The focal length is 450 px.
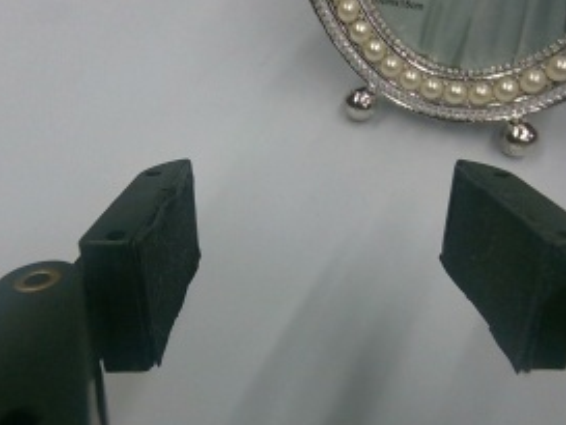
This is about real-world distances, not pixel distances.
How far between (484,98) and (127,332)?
0.433 ft

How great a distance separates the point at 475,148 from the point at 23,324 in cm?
14.7

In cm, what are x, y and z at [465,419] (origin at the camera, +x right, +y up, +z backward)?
(4.8, -5.4, -11.6)

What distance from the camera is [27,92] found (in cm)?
19.7

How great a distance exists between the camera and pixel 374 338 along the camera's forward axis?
0.129 meters

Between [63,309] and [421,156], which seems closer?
[63,309]

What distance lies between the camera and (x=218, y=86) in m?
0.188

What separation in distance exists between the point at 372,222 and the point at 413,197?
0.017 metres

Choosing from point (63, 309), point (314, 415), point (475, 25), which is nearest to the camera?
point (63, 309)

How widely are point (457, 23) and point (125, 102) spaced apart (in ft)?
0.429

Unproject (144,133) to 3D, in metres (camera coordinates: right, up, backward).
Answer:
(-0.054, 0.031, -0.178)

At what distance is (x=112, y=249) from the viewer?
0.235 ft

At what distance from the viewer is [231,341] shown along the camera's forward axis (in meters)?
0.133

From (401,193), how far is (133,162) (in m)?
0.099

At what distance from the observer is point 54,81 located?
0.199m

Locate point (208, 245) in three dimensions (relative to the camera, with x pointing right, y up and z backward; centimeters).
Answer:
(-2.5, -1.1, -15.0)

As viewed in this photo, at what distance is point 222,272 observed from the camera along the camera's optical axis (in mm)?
144

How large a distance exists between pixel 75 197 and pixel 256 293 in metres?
0.078

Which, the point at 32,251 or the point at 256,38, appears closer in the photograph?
the point at 32,251

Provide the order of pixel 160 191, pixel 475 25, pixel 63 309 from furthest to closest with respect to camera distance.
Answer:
1. pixel 475 25
2. pixel 160 191
3. pixel 63 309

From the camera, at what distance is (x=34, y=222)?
161mm

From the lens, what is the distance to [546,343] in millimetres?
76

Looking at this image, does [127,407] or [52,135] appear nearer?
[127,407]
